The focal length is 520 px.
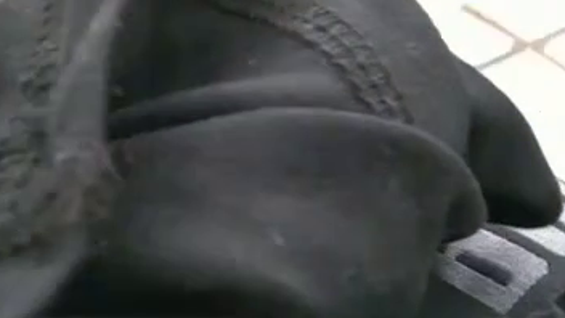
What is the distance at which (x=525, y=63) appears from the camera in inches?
81.12

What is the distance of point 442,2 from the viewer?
252.5 cm

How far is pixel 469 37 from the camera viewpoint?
7.460 ft

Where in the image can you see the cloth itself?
(252, 203)

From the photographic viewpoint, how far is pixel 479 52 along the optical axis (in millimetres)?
2193

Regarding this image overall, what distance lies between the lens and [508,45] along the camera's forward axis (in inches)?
85.11
